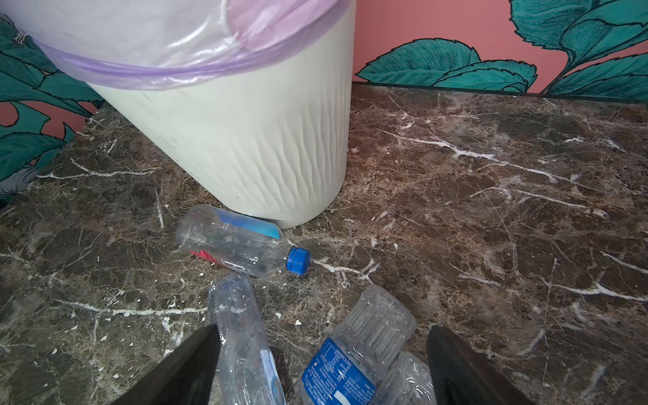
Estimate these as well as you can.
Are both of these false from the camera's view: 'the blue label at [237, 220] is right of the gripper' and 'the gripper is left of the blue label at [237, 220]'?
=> Yes.
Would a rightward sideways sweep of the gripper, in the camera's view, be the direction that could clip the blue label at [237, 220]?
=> No.
